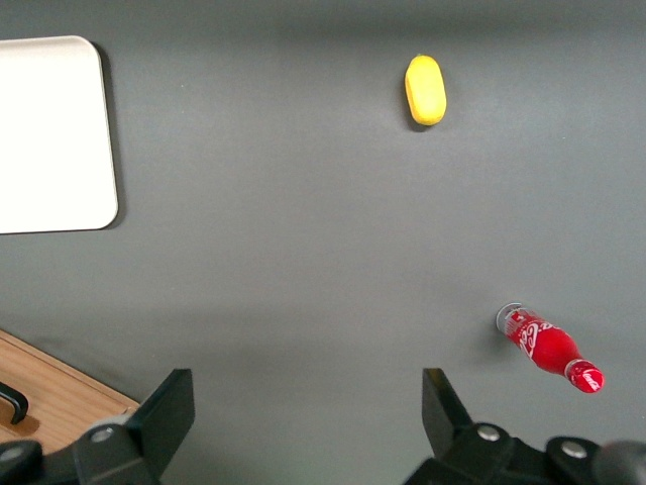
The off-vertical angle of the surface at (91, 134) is 90°.
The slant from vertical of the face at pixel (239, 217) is 90°.
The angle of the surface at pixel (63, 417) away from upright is 28°.
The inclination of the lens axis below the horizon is 82°.
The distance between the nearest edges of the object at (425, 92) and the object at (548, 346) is 27.0 centimeters.
